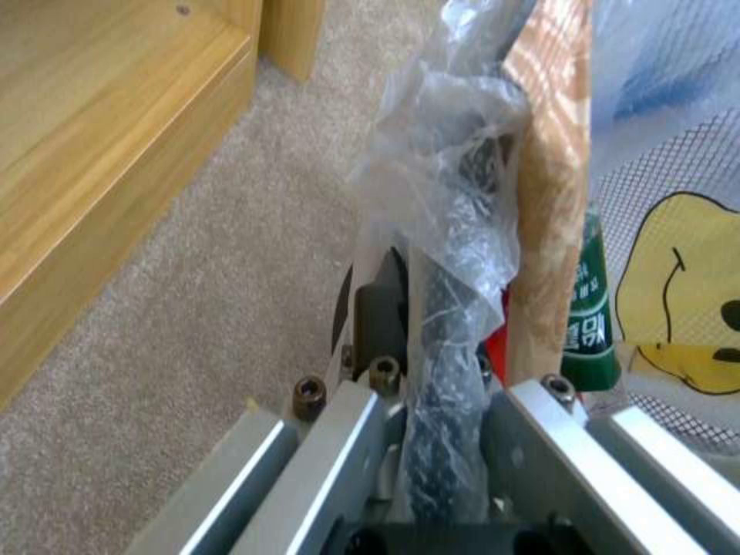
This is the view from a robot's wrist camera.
Prompt: Along the camera's depth axis, how much farther is the spot at (475,35) than the spot at (342,492)? Report lengths in mm.
Response: ~33 mm

Prompt: For this image, is the camera closer to the spot at (221,465) or not, when compared with the spot at (53,438)?
Response: Yes

Prompt: Please report the distance between the lens and the spot at (509,446). Report lengths in mm.
Response: ~90 mm

Prompt: Let me know the depth of the spot at (258,356). Report lengths in mm.
Response: ~414 mm

Prompt: how far is it the spot at (221,465) to the spot at (258,356)
Report lengths in mm.
Response: ~354 mm

